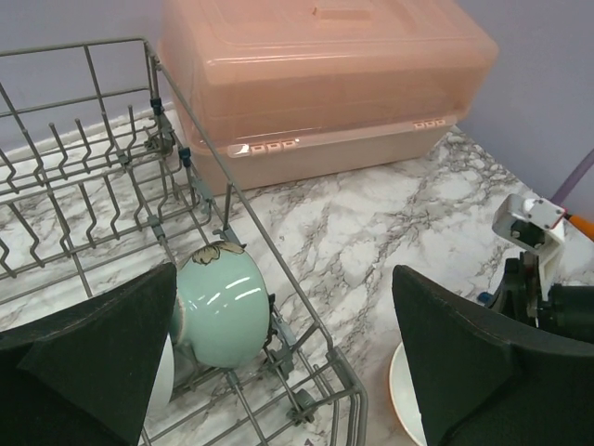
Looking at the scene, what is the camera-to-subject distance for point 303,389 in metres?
0.38

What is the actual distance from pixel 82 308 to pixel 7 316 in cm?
37.9

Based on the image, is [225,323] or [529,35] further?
[529,35]

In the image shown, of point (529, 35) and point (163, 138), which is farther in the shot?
point (529, 35)

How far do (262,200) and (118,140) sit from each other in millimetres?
223

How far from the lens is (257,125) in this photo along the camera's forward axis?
0.41m

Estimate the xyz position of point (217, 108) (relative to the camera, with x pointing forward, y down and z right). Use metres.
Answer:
(0.373, -0.122, -0.085)

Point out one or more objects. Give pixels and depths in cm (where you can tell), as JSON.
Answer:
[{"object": "white bowl", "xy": [162, 376]}, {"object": "pale teal bowl", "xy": [223, 305], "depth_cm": 29.7}]

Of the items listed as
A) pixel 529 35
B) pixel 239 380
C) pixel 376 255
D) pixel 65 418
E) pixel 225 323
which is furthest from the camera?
pixel 529 35

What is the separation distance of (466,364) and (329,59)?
37.0 centimetres

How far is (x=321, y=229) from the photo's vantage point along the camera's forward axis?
0.52 meters

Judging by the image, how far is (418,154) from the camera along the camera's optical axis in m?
0.62

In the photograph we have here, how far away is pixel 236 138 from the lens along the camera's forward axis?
413 mm

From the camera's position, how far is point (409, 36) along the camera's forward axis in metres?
0.44

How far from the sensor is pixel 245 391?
1.264 ft

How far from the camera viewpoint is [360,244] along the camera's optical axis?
521 millimetres

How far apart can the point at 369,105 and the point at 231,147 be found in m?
0.18

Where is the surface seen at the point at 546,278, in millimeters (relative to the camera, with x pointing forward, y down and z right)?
(289, 41, 198)
